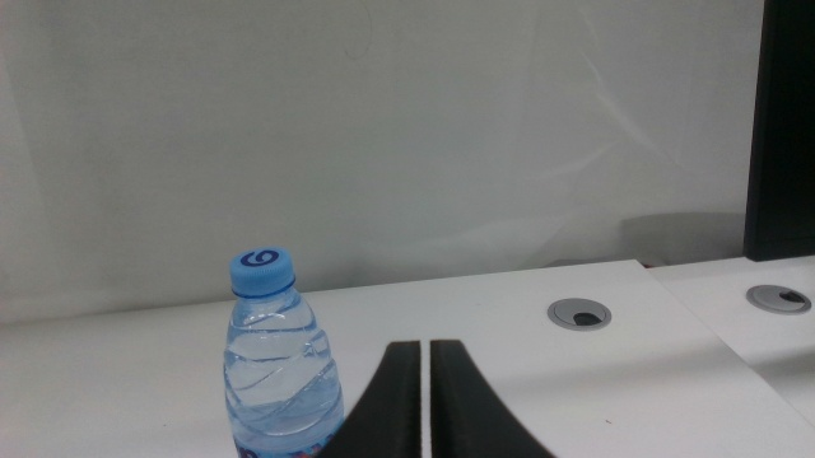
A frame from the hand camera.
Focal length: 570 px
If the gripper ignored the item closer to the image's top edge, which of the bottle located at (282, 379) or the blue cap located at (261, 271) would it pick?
the bottle
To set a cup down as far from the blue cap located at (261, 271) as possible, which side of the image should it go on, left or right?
right
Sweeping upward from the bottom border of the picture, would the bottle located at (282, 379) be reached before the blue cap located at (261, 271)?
yes
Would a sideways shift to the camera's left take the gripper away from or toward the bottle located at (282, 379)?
toward
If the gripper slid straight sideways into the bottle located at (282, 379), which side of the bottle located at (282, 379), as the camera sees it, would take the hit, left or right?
right
